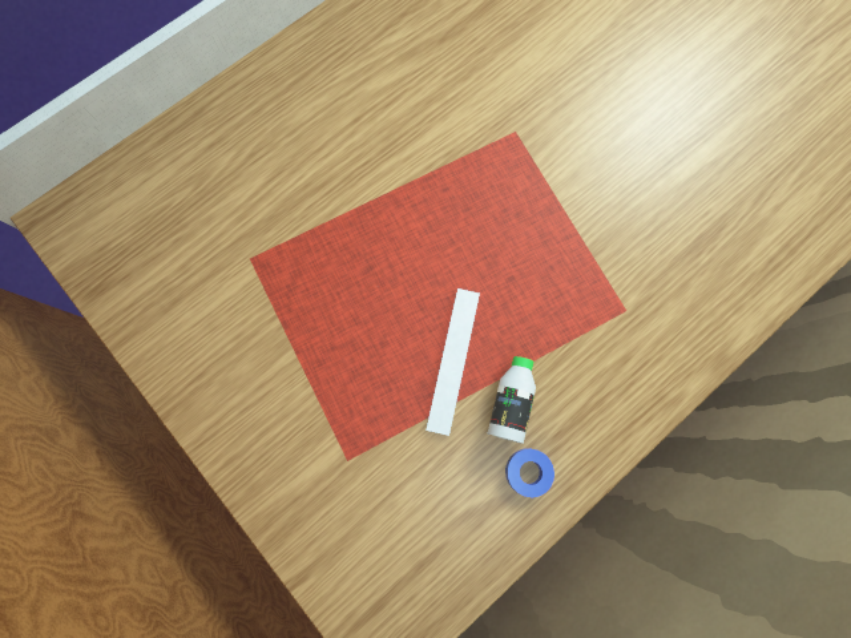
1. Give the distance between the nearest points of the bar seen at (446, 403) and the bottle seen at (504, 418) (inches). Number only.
2.1
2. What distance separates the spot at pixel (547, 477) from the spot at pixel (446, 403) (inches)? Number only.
6.8
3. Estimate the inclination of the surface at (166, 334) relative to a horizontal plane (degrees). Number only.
0
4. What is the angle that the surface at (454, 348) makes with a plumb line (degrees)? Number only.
90
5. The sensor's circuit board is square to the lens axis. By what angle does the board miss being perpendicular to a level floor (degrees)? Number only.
78
